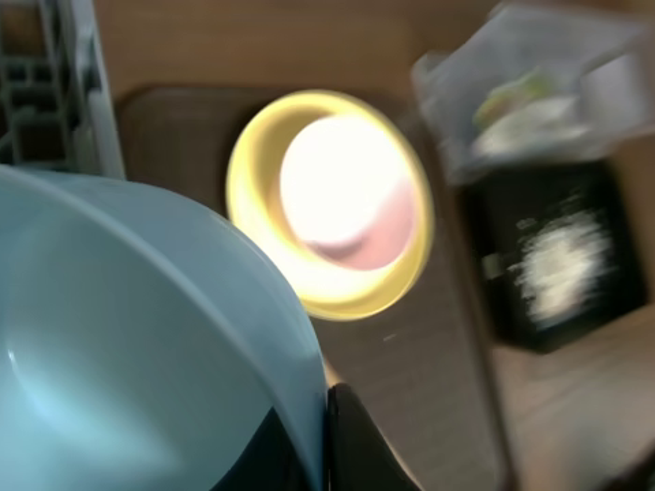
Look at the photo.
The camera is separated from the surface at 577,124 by 55.9 cm.
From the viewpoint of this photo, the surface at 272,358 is 7.3 cm away.
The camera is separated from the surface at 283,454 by 6.3 cm.
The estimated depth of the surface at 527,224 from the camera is 51.4 cm.
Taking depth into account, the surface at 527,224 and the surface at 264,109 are 33.9 cm apart.
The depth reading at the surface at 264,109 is 33.9 cm.
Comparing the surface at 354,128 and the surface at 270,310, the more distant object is the surface at 354,128.
